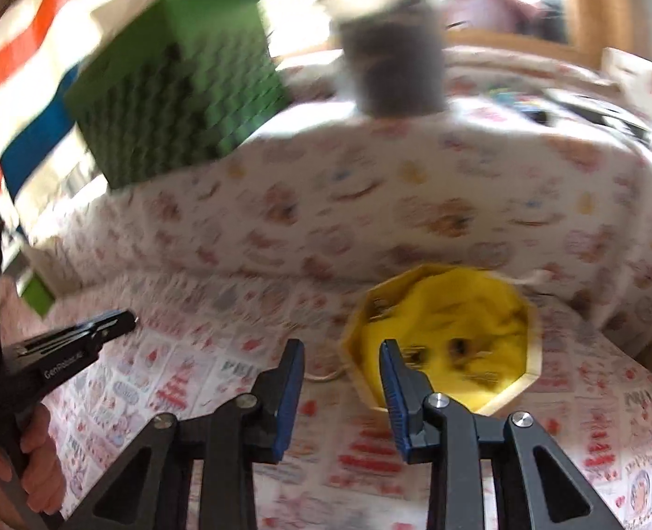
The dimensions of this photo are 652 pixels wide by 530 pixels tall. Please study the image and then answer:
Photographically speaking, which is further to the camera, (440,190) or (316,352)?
(316,352)

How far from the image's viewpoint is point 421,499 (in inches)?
4.48

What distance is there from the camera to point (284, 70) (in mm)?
236

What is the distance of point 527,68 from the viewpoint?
0.531 ft

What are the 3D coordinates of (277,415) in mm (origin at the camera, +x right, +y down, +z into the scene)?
(-14, 41, 70)

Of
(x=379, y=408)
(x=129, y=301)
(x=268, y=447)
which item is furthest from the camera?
(x=129, y=301)

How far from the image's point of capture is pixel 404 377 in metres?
0.084

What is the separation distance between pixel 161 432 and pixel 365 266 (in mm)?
206

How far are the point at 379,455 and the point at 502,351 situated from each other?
0.328ft

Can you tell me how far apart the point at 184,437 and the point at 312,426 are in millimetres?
125

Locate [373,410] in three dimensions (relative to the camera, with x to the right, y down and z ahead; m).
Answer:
(0.024, 0.075, 0.132)

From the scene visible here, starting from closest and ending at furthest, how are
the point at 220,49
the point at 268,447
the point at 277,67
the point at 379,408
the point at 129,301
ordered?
the point at 268,447, the point at 379,408, the point at 220,49, the point at 277,67, the point at 129,301

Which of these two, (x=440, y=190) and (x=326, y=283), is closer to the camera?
(x=440, y=190)

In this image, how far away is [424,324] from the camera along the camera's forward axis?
0.632ft

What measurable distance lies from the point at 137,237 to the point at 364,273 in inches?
11.50

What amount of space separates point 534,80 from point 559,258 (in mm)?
163

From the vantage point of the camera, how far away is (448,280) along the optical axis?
7.52 inches

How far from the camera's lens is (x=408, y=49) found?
131 mm

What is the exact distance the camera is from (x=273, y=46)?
0.702 ft

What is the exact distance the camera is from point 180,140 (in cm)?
17.2

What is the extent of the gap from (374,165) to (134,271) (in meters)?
0.392

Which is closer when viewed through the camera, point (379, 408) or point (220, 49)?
point (379, 408)

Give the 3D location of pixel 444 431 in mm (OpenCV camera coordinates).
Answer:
(30, 43, 60)
